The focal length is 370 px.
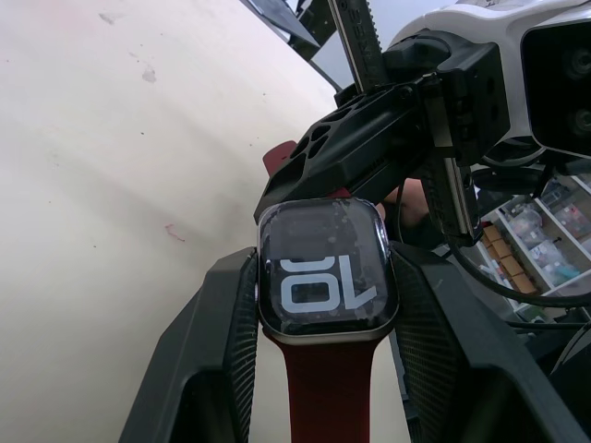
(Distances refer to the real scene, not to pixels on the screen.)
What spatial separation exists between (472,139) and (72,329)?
0.149 m

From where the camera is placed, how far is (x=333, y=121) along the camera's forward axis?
0.128 m

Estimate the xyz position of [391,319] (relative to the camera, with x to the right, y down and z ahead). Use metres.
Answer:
(0.022, 0.022, 0.080)

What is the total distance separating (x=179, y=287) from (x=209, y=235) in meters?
0.037

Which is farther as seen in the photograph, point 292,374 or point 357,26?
point 357,26

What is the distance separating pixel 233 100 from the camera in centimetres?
29.6

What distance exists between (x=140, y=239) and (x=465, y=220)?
13.8cm

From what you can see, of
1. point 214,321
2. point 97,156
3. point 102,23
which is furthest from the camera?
point 102,23

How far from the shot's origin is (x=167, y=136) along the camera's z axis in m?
0.211

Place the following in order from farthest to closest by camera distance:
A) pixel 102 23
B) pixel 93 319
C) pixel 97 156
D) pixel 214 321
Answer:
pixel 102 23 > pixel 97 156 > pixel 93 319 > pixel 214 321

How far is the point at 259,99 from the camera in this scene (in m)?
0.334

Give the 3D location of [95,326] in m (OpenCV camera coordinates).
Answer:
(-0.066, 0.035, 0.121)

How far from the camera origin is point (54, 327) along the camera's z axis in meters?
0.113

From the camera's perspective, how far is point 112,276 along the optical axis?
136mm

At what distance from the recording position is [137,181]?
174mm

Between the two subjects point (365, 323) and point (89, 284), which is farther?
point (89, 284)

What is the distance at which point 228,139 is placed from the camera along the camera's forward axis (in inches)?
9.95

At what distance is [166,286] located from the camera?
0.490 feet

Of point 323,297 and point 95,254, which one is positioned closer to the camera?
point 323,297

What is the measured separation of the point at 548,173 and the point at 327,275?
0.163 metres

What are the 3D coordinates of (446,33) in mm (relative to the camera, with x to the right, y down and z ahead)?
(59, -72, 136)

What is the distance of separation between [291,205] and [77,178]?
4.15 inches

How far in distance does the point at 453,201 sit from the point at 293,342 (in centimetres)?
10.0
